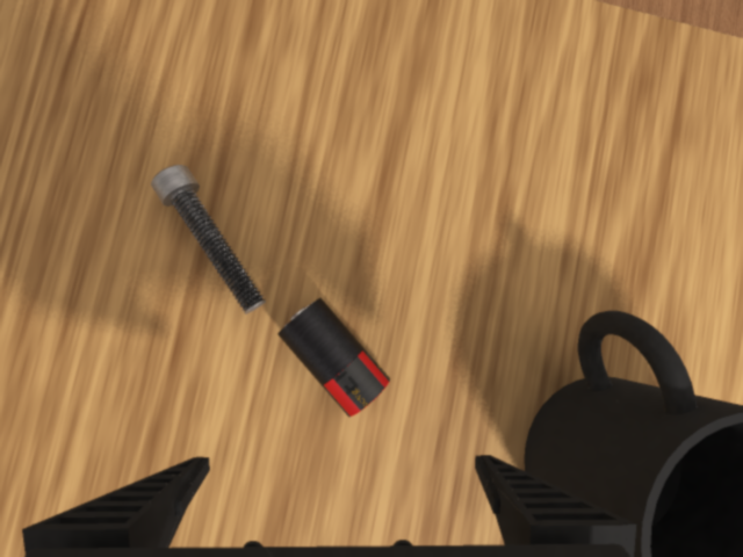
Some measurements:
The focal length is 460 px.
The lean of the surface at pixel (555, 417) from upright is 0 deg.
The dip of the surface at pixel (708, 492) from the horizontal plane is 90 deg.
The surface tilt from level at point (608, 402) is 90 deg.
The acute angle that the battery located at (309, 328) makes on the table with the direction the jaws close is 49 deg.
